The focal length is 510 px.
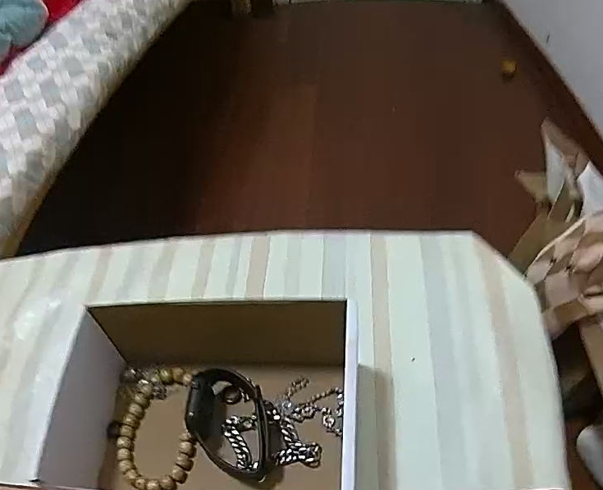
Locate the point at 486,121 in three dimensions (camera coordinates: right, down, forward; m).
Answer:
(0.492, -0.362, 1.315)

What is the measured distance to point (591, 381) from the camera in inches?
24.19

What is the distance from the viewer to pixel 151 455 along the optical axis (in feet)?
0.983

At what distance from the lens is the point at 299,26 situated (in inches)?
74.51

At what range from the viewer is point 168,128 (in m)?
1.419

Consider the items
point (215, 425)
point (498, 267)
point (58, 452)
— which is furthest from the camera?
point (498, 267)

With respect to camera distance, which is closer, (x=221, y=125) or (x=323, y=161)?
(x=323, y=161)

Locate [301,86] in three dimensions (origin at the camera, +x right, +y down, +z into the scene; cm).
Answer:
(-1.2, -49.2, 151.1)

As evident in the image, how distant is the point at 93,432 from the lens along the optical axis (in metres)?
0.297

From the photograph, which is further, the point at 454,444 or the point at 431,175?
the point at 431,175

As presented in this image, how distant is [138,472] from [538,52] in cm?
172.0

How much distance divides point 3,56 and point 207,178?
59.8 cm

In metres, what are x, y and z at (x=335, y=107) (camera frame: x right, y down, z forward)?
(0.086, -0.392, 1.402)

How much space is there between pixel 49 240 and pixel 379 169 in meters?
0.813

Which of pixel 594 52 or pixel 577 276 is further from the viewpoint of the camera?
pixel 594 52

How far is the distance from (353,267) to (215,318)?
0.422ft

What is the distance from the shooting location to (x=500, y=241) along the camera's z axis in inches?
39.51

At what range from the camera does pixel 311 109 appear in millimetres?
1408

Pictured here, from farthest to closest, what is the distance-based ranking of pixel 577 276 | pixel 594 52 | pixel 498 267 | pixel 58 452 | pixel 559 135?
pixel 594 52 > pixel 559 135 > pixel 577 276 > pixel 498 267 > pixel 58 452

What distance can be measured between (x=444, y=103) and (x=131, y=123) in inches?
36.11

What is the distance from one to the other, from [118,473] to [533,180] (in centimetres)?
82.0

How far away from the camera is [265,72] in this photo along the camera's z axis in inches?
63.38

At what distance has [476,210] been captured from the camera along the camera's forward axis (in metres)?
1.070
